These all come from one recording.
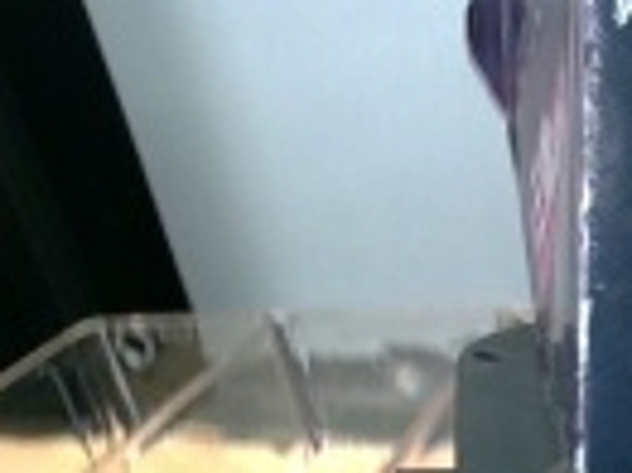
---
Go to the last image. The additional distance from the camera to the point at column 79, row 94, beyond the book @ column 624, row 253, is 161.3 centimeters.
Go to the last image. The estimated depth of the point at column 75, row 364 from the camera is 35.4 centimeters.
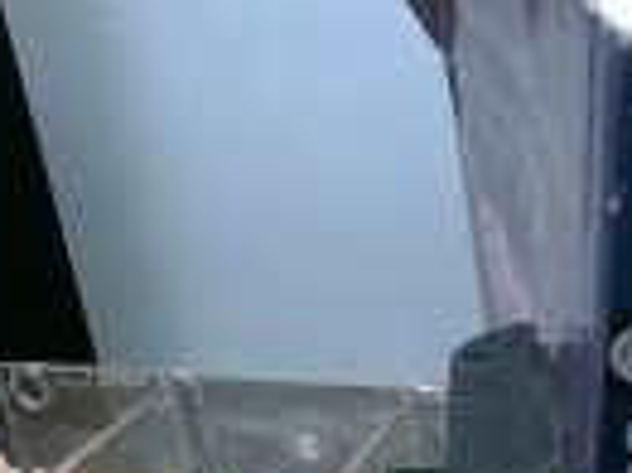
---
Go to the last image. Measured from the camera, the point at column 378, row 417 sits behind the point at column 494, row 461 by 21.2 centimeters.
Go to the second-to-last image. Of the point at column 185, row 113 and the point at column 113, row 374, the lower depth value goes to the point at column 113, row 374.
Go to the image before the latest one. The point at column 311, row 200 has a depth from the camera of 181.1 centimeters.
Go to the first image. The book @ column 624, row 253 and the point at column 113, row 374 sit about 28.8 centimeters from each other.
